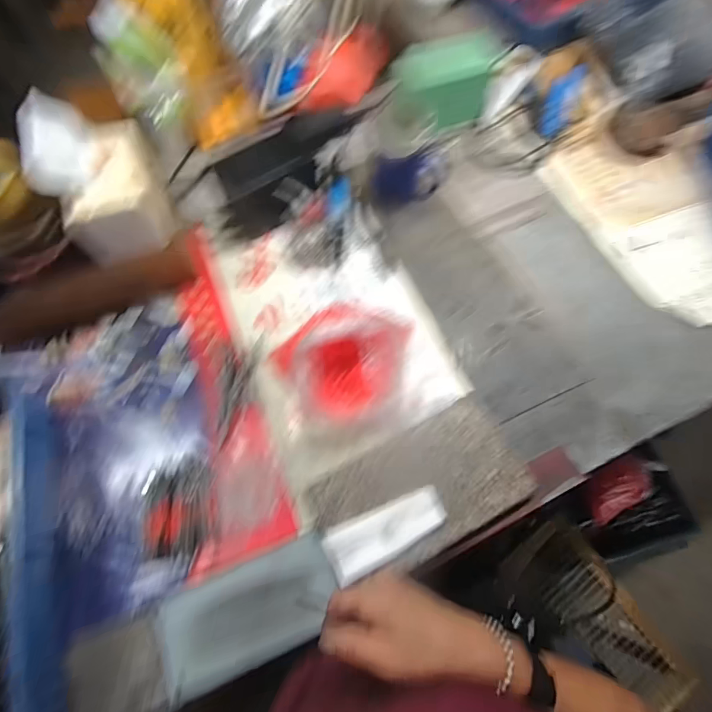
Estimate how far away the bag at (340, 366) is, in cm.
47.6
